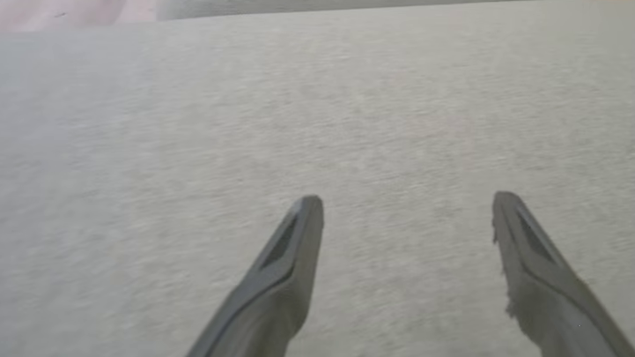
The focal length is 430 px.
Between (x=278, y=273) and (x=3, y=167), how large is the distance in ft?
0.57

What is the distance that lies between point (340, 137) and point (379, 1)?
0.34 meters

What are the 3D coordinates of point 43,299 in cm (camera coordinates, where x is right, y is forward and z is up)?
(-8.6, 15.5, -3.8)

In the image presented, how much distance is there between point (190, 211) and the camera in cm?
17.5

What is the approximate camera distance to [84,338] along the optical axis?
0.14 meters

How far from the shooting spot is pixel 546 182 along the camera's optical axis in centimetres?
16.6

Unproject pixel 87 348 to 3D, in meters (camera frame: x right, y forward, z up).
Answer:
(-0.067, 0.141, -0.050)

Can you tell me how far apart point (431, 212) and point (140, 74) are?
0.602 ft

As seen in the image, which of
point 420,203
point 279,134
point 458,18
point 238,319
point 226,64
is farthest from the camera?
point 458,18

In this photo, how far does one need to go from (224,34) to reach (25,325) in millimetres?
205

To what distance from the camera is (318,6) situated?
1.580 ft

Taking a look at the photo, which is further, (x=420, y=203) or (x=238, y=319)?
(x=420, y=203)

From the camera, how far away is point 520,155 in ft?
0.58

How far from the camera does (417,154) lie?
18.4cm

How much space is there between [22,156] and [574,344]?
22.5 centimetres

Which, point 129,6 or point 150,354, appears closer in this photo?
point 150,354

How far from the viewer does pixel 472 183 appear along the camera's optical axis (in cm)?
16.9

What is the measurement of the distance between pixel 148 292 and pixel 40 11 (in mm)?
1376

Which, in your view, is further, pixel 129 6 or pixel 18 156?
pixel 129 6

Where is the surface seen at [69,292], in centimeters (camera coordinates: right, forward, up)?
(-7.9, 15.6, -3.7)

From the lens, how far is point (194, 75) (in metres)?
0.25

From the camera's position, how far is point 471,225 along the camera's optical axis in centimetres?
15.5

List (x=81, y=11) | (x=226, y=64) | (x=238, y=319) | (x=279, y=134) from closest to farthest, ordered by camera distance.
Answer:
(x=238, y=319), (x=279, y=134), (x=226, y=64), (x=81, y=11)
